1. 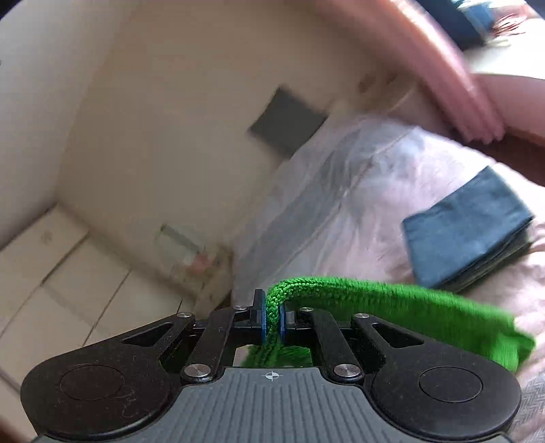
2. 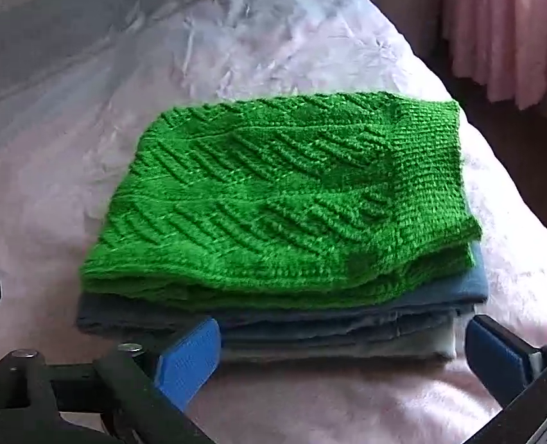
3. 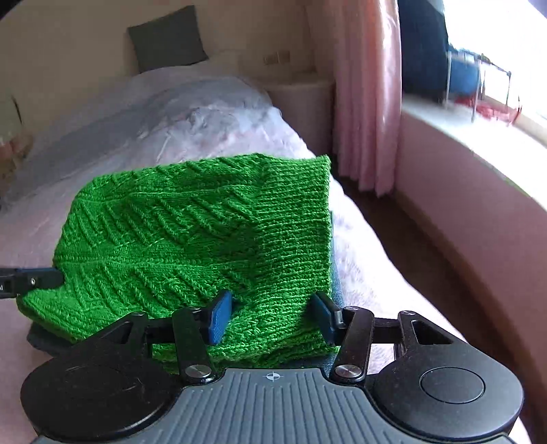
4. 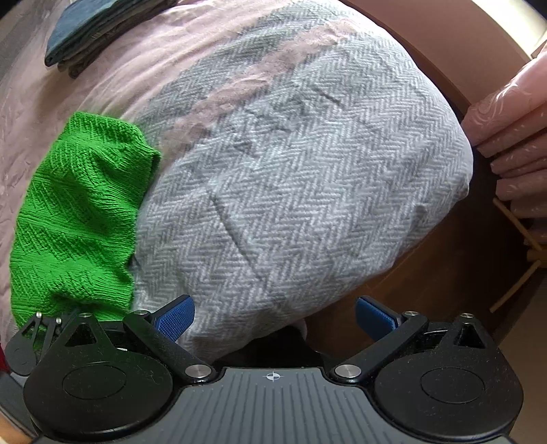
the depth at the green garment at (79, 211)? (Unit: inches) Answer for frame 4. Around 11.3 inches.
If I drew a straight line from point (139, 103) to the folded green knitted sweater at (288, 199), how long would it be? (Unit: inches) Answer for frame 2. Looks like 19.0 inches.
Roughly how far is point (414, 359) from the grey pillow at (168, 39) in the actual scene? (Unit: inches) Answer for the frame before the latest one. About 62.9 inches.
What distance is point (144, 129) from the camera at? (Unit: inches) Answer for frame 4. That's 11.3 inches.
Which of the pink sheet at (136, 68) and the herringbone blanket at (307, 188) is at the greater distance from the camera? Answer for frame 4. I'd go with the pink sheet.
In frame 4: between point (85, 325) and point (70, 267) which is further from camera Point (70, 267) lies farther out.
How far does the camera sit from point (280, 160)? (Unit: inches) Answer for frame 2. About 14.7 inches from the camera.
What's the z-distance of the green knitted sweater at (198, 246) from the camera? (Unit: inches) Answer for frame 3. 7.0 inches, roughly.
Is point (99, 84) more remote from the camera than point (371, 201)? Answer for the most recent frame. yes
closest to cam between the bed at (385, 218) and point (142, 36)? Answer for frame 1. The bed at (385, 218) is closer.
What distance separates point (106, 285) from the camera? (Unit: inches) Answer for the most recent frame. Somewhere near 10.9 inches.
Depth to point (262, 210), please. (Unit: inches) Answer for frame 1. I'd say 65.4 inches.
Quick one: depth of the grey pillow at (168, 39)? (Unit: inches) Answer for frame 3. Maybe 39.7 inches.
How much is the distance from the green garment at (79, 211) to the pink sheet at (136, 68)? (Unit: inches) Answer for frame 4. Around 9.6 inches, point to point.
